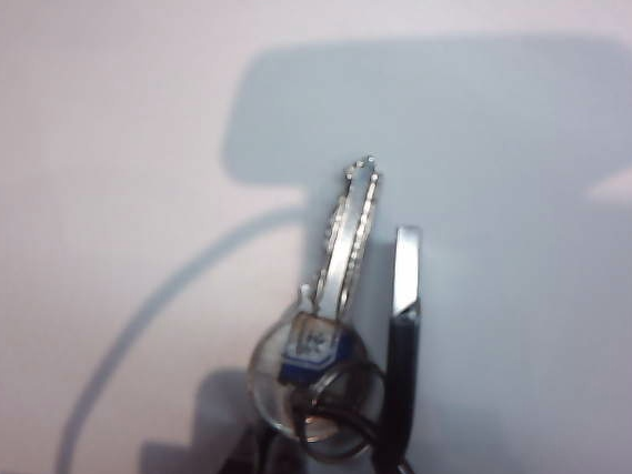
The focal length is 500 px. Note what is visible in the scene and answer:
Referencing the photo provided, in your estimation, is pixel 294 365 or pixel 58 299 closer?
pixel 294 365

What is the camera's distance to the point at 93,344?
0.380 ft

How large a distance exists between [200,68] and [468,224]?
0.066m

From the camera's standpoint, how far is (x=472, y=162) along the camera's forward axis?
10.0 centimetres

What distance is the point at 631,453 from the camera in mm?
93

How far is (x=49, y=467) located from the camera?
0.386 ft

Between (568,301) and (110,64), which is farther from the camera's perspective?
(110,64)

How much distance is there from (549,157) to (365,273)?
42mm

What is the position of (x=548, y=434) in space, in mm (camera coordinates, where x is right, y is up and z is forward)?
(44, -37, 96)

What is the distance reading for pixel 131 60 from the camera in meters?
0.115

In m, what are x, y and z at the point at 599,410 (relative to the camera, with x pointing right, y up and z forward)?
(0.053, -0.032, 0.094)

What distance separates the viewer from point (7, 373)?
4.74 inches

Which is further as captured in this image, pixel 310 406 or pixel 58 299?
pixel 58 299

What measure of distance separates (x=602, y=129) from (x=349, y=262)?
0.053 m

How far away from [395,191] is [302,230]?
21 mm

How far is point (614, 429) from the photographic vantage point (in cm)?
9.4

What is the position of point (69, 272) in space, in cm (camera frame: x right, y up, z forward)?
(-5.7, -0.8, 11.7)

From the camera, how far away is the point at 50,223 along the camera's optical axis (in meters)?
0.118

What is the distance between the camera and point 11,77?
4.77 inches

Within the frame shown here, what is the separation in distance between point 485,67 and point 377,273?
0.046 m

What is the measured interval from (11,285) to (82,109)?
0.148 ft
